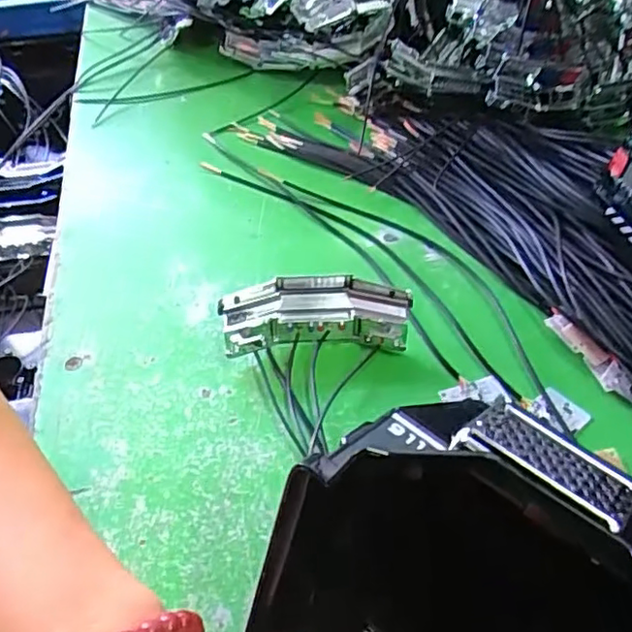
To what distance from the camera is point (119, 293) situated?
0.38m

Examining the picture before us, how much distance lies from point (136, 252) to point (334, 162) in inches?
5.98

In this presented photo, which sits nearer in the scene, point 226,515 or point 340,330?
point 226,515

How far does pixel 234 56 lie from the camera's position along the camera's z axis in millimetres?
551

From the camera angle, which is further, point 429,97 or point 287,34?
point 287,34

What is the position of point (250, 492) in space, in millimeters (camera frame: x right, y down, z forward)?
(-30, 81, 291)

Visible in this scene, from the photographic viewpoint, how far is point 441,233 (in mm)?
405

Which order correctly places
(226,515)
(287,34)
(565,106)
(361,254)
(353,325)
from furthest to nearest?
(287,34), (565,106), (361,254), (353,325), (226,515)

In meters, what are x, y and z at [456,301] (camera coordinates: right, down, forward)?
(0.080, -0.008, 0.365)

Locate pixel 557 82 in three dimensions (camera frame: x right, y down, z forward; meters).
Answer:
(0.167, -0.161, 0.440)

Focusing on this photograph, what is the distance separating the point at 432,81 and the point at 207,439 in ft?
0.98

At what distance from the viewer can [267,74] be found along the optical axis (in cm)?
54.1

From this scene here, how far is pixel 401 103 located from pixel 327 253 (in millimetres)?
162

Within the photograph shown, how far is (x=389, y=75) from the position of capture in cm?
46.4

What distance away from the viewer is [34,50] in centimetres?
77.1

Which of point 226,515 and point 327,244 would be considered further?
point 327,244

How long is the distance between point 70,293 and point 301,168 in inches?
7.09

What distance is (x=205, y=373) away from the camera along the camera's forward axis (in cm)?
33.8

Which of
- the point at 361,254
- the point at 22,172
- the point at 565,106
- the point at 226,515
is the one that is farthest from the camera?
the point at 22,172

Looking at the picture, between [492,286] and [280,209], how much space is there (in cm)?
15.2

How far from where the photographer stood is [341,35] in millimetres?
490

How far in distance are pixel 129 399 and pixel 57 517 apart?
4.95 inches

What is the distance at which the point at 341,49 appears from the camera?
0.50 m
